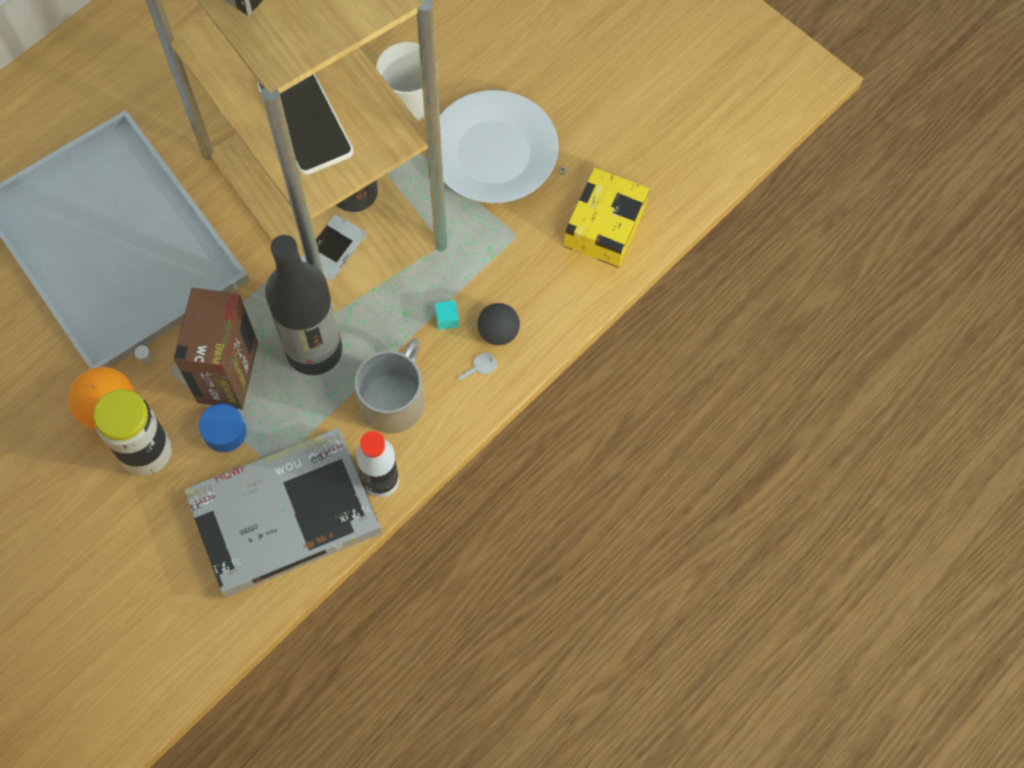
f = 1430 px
**Measured from the camera, is the plate at pixel (496, 146) farther than the box at pixel (216, 347)?**
yes

**The point at (302, 455) or the point at (699, 378): which one is nearer the camera?**
the point at (302, 455)

**Depth reading at the ball at pixel (498, 324)? No need to be exact.**
1.9 meters

**What margin of depth does the point at (501, 182) have over the point at (129, 448)? No need to be exact.**
0.3 meters

